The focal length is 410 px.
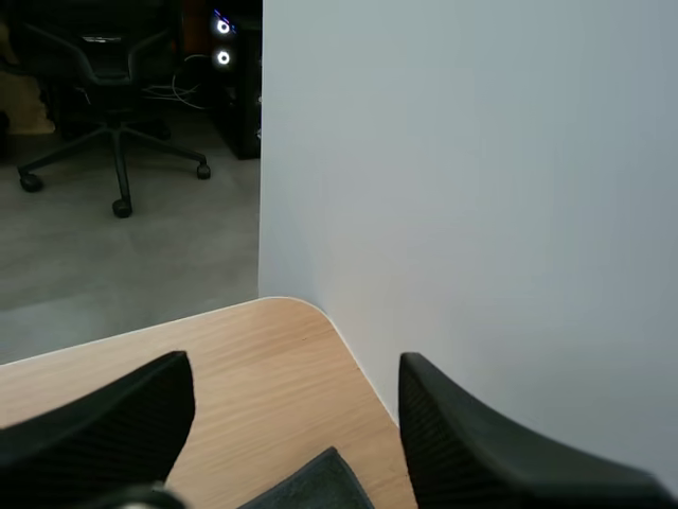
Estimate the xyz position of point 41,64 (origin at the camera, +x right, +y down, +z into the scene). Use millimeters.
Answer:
(-894, -575, 1205)

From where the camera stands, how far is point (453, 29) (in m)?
0.163

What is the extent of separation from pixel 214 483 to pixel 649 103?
26.1cm

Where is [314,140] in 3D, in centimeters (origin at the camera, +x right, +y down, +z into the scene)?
(-2.1, -8.3, 29.0)

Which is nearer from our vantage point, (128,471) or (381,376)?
(128,471)

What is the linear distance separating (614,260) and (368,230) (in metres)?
0.146

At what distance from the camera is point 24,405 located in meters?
0.245

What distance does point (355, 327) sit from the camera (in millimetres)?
301

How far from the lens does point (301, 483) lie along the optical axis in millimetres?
236

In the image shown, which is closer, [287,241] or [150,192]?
[287,241]

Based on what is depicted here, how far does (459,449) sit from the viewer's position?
0.070 metres

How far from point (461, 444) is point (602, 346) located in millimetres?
97

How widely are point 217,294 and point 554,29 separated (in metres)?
1.183

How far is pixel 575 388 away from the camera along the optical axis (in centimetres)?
15.1

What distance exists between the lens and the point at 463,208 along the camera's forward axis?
0.593 ft

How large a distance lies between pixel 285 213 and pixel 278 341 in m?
0.119

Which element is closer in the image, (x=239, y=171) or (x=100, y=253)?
(x=100, y=253)

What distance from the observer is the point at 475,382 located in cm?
20.0

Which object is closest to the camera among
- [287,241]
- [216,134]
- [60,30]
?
[287,241]

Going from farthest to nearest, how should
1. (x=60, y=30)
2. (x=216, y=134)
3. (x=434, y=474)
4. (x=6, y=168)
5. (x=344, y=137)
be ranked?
(x=216, y=134) > (x=6, y=168) > (x=60, y=30) > (x=344, y=137) > (x=434, y=474)

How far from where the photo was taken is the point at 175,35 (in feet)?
4.461

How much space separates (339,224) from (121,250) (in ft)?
3.976

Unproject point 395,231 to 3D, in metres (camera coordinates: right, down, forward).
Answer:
(0.029, -0.015, 0.229)
